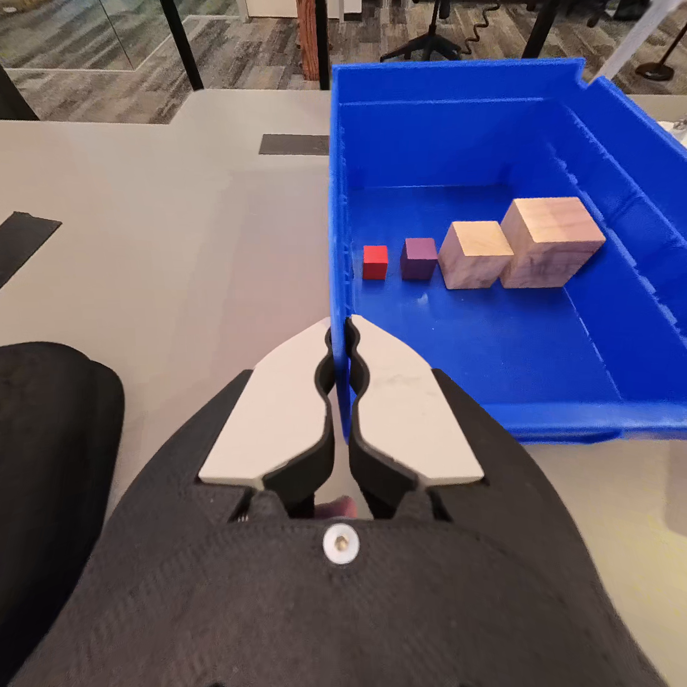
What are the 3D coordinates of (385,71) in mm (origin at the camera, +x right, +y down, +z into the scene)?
(35, -229, 242)

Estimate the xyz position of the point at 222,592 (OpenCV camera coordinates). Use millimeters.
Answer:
(-18, 38, 43)

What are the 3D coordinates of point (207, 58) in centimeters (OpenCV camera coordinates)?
(-111.7, -233.9, 236.5)

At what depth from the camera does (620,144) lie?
0.21 metres

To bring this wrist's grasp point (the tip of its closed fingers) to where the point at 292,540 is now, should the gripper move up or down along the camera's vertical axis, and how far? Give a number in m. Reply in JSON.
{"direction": "down", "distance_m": 0.044}

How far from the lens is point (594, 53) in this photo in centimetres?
236.1

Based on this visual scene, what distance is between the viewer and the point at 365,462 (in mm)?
69

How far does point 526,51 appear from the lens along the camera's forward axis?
1428 mm

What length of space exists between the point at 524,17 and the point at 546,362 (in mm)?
4406

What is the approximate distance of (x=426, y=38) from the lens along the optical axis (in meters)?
2.01

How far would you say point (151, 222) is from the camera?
0.995 feet

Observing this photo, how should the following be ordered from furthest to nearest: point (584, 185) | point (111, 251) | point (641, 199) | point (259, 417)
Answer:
1. point (111, 251)
2. point (584, 185)
3. point (641, 199)
4. point (259, 417)

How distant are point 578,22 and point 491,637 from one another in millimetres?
4616

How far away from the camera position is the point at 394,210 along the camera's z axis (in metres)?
0.30

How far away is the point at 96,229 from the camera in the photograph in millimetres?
363

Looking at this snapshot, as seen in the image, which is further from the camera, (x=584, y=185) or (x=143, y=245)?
(x=143, y=245)

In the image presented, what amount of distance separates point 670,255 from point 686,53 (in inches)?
160.84

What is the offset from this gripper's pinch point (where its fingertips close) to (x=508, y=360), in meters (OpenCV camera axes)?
(0.124, 0.024, 0.074)

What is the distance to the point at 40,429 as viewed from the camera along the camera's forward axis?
0.16m

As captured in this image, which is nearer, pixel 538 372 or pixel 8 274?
pixel 538 372

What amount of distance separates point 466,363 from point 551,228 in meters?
0.12

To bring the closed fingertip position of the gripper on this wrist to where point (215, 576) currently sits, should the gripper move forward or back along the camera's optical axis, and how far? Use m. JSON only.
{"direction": "back", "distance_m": 0.098}

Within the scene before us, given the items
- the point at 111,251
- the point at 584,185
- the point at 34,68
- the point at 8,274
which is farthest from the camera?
the point at 34,68

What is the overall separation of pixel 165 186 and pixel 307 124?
209 millimetres

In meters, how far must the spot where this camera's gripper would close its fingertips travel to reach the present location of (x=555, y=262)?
0.19

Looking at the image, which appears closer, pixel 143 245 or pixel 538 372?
pixel 538 372

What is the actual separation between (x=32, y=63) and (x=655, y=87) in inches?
187.00
